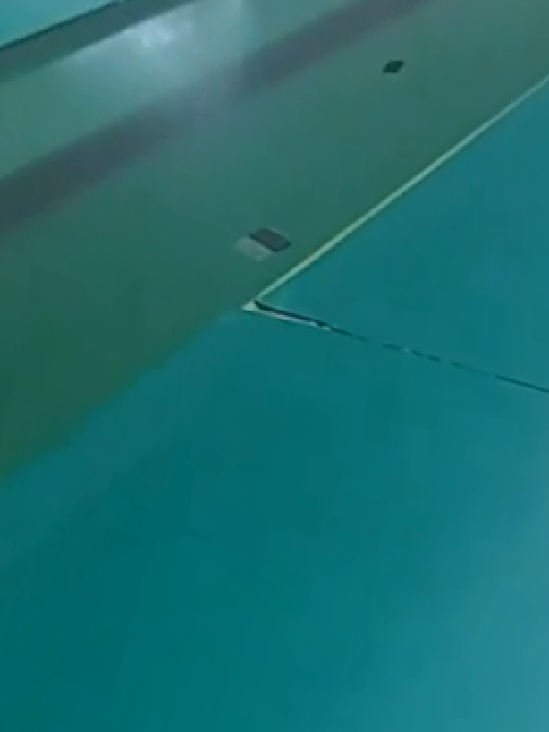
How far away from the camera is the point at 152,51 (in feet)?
3.982

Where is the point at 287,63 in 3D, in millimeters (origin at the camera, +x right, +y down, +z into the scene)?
(12, -223, 816)

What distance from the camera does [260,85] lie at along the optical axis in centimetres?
80.9

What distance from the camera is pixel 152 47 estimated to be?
3.975 ft

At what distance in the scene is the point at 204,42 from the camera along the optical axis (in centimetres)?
120.6

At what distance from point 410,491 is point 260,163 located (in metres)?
0.422

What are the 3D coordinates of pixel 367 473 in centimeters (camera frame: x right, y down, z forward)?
(4.2, 4.9, 47.0)

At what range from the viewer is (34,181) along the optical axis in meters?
0.616

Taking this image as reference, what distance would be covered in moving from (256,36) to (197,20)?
6.8 cm

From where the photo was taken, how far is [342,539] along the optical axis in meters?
0.452

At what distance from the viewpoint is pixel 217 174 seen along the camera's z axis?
0.799 m

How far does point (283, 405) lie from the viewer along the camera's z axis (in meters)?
0.449

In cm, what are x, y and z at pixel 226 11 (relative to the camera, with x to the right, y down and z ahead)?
(-4.7, -37.1, 117.2)

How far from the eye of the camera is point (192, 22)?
3.881 ft

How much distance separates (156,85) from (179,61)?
0.125 ft
